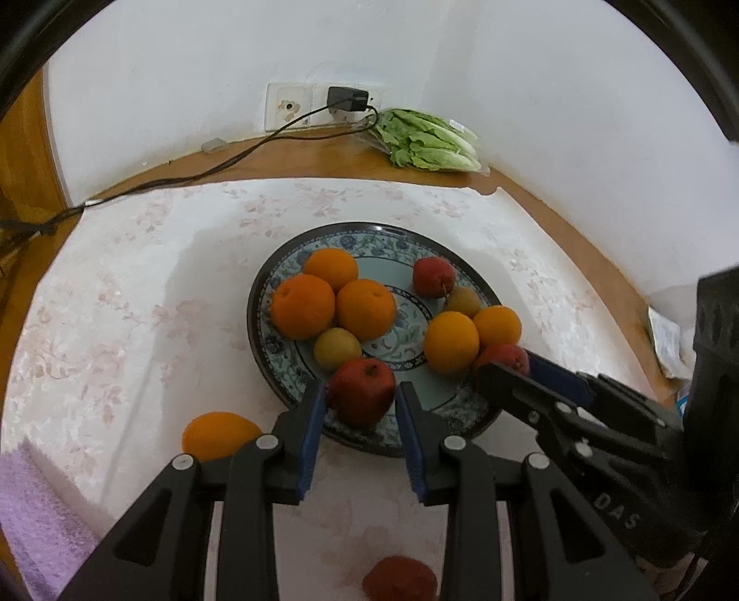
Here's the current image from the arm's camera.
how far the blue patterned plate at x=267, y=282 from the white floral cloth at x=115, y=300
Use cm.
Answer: Around 12.2 cm
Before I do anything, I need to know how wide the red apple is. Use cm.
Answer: Around 3.0 cm
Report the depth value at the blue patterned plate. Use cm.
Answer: Around 16.8 cm
